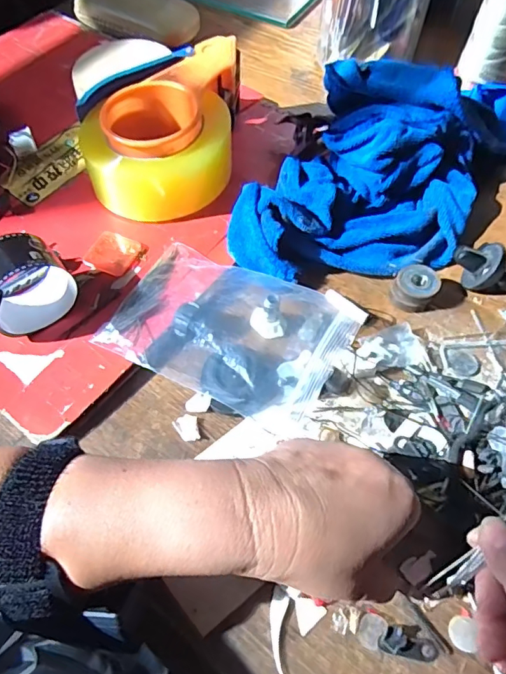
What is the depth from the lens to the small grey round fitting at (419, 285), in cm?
35.7
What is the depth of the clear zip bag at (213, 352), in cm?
34.2
